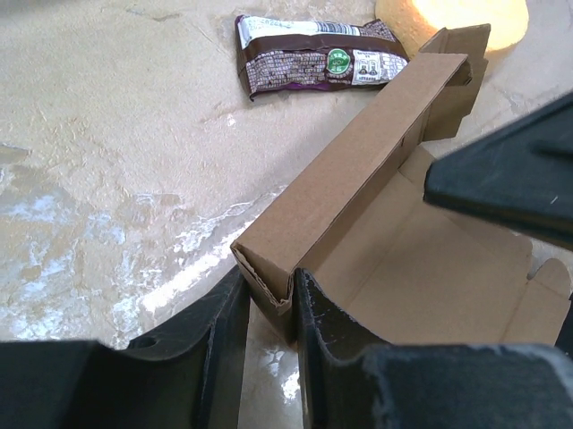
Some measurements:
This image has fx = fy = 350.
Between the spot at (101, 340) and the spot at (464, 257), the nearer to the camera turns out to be the spot at (101, 340).
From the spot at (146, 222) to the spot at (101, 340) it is six centimetres.
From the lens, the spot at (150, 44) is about twenty-two centimetres away.
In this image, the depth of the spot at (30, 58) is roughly nineteen centimetres.
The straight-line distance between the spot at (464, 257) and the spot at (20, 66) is twenty-eight centimetres.
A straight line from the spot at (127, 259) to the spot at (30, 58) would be thirteen centimetres long.
